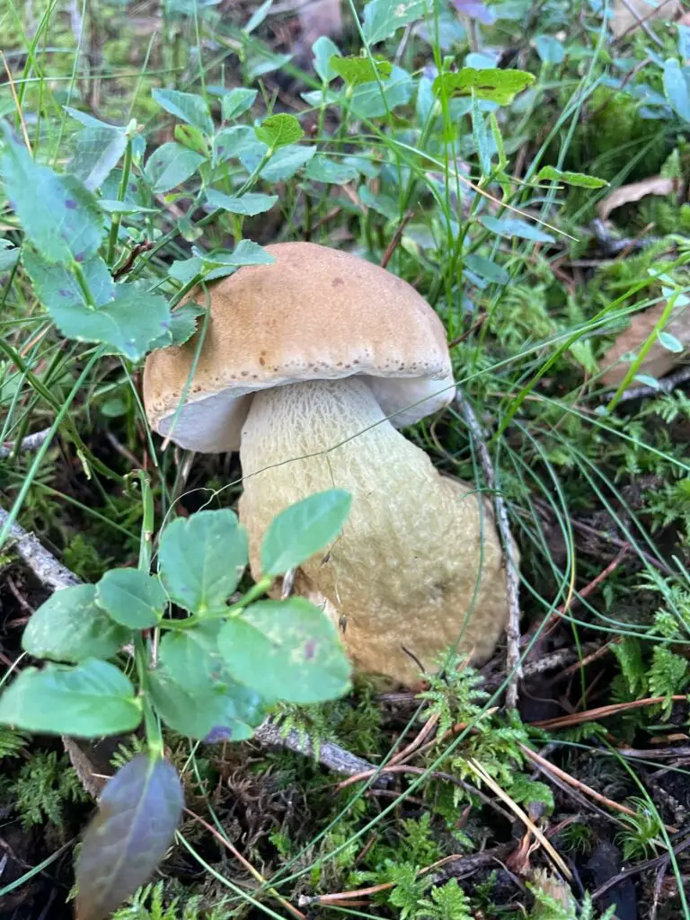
Please report how much more distance separates the camera from the porcini mushroom at pixel (331, 430) than from the green leaf at pixel (109, 314).
5.9 centimetres
For the log: distance between the small oval leaf at pixel (285, 651) and the twig at pixel (508, 552)?
11.9 centimetres
Guess how far the mushroom cap at pixel (298, 345) is from the lens.
18.7 centimetres
